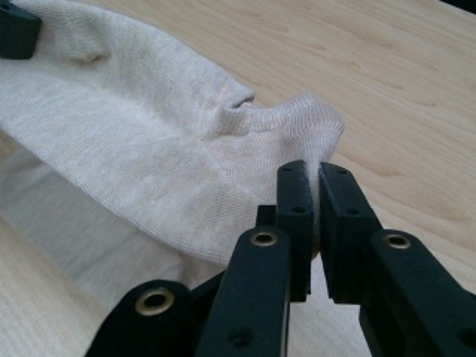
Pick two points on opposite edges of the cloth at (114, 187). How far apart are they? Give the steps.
Actual span ≈ 12.2 cm
Opposite edges: (74, 281), (176, 42)
Apparent span = √((176 − 74)² + (281 − 42)²) = 260 px
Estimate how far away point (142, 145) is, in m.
0.121
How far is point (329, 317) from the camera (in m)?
0.154
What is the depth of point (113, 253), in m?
0.160
